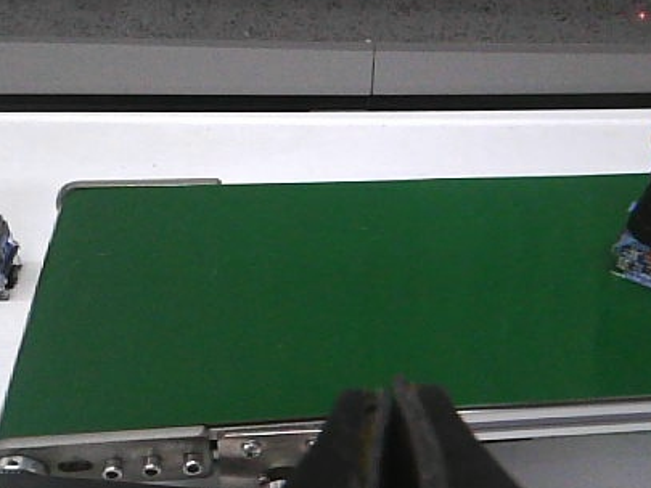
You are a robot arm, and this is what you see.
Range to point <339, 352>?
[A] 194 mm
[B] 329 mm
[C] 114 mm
B
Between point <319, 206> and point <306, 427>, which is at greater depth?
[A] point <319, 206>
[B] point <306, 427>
A
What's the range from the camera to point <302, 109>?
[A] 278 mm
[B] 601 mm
B
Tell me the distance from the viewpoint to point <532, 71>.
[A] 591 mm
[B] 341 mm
A
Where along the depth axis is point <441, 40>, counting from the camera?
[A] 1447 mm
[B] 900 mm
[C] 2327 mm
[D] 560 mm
D
